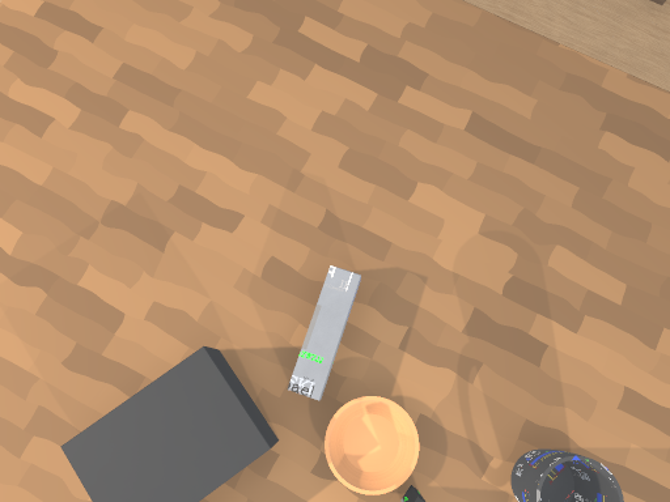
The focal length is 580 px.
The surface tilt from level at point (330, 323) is 0°.
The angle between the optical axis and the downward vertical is 13°.
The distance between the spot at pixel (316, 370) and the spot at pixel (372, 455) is 12.8 centimeters.
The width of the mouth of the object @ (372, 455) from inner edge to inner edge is 9.9 centimeters.
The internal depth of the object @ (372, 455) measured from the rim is 2.0 centimeters.
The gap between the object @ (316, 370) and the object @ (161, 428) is 4.6 centimeters.
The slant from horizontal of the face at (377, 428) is 0°.
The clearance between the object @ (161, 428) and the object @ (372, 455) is 5.5 centimeters.
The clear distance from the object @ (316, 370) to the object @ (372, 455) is 2.3 centimeters.
